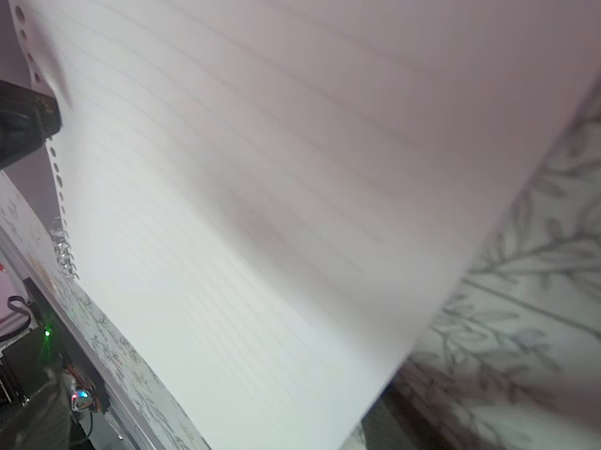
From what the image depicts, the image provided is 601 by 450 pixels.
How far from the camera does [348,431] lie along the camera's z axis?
128 mm

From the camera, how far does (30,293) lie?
42.9 cm

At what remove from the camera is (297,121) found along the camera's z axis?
7.8cm

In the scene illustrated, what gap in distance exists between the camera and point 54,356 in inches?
15.60

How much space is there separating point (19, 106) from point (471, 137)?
0.13 meters

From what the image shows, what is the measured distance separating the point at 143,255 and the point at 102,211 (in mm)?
29

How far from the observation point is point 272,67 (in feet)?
0.24

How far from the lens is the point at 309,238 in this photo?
9.7cm

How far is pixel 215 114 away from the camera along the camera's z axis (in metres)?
0.09

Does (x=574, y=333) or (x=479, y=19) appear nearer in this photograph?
(x=479, y=19)

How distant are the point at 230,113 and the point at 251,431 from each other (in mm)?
132

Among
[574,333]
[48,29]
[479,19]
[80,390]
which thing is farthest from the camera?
[80,390]

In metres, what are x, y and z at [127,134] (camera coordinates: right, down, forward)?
(-0.057, -0.028, 0.114)

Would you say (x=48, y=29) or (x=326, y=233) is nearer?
(x=326, y=233)

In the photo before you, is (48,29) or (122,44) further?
(48,29)

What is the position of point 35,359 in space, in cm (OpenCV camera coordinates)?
(-30.2, 14.6, 38.2)

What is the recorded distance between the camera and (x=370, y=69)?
0.07 meters

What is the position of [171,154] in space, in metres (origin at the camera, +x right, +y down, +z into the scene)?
(-0.039, -0.020, 0.106)

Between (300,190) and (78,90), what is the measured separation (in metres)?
0.10

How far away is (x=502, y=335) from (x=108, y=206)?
13.8 centimetres

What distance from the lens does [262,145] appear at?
0.09 m

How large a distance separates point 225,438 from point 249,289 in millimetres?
99

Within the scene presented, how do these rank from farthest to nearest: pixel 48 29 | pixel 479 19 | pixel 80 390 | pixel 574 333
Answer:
1. pixel 80 390
2. pixel 48 29
3. pixel 574 333
4. pixel 479 19
